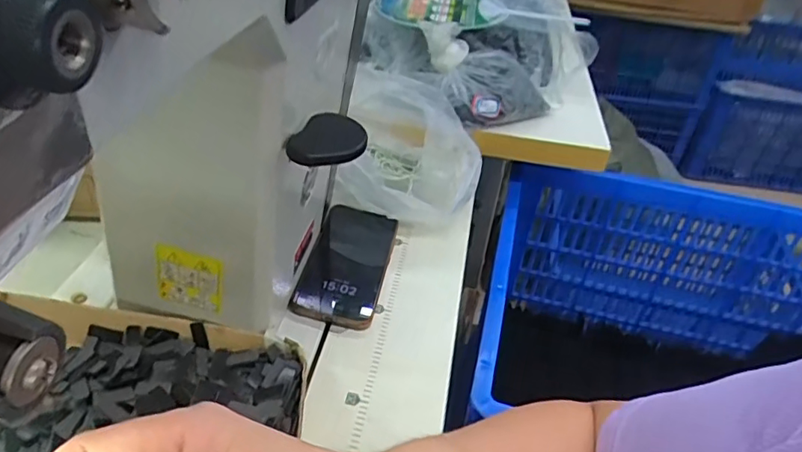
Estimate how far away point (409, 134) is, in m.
0.562
